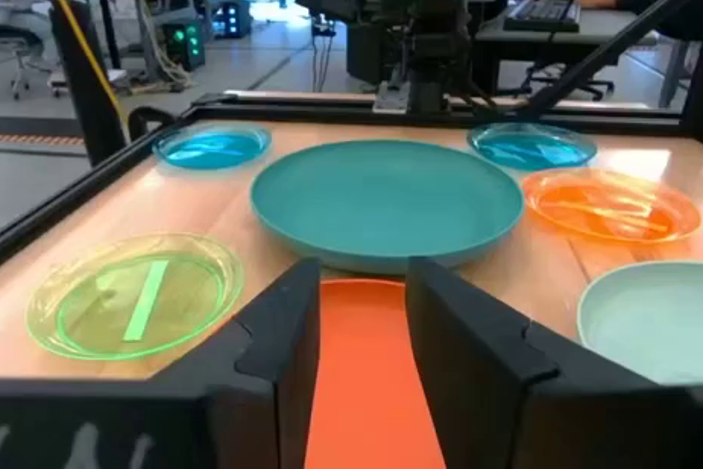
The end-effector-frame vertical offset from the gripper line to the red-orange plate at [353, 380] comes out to 15.3 cm down.
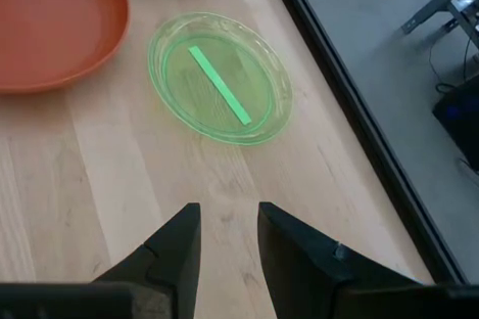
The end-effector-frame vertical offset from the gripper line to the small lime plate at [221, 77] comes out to 1.5 cm up.
